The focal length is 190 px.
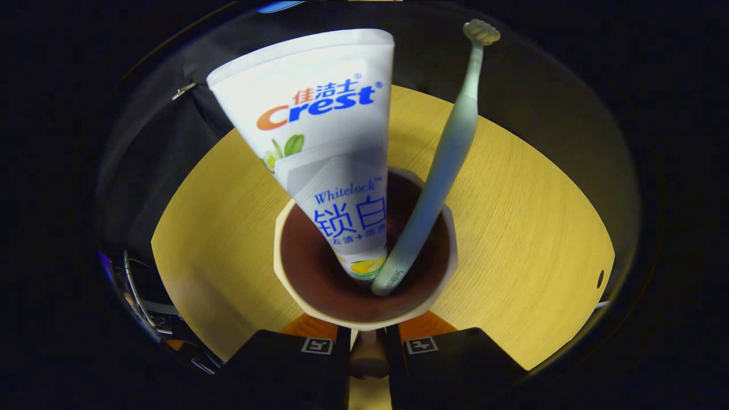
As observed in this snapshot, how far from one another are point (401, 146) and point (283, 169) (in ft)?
0.767

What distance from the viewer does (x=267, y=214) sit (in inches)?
8.90

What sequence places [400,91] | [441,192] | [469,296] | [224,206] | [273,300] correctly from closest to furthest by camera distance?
[441,192], [469,296], [273,300], [224,206], [400,91]

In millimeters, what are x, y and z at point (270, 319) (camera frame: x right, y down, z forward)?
(-119, 157, 170)

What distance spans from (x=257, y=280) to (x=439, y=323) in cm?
21.5

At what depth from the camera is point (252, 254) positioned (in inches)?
8.03

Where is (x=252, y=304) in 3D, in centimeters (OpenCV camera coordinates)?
(-14.8, 14.1, 17.8)

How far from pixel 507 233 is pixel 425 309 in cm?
18.9

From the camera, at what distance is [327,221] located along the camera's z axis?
62 mm

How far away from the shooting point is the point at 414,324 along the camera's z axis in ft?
0.246

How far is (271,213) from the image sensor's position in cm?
22.6

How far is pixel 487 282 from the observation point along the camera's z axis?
163 millimetres

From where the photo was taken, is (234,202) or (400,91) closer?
(234,202)

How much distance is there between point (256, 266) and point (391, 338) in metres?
0.204

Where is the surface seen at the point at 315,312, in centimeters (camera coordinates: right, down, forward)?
(-2.3, 5.5, 7.2)

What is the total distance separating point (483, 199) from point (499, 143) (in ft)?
0.469

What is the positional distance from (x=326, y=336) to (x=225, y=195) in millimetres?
297

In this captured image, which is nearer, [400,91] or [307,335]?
[307,335]

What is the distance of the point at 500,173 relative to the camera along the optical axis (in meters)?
0.210

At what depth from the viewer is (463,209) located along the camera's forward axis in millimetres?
194

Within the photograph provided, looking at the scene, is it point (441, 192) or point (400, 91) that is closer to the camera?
point (441, 192)

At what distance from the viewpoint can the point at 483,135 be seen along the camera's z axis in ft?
0.783

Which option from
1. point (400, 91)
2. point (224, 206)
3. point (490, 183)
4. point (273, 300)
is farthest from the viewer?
point (400, 91)
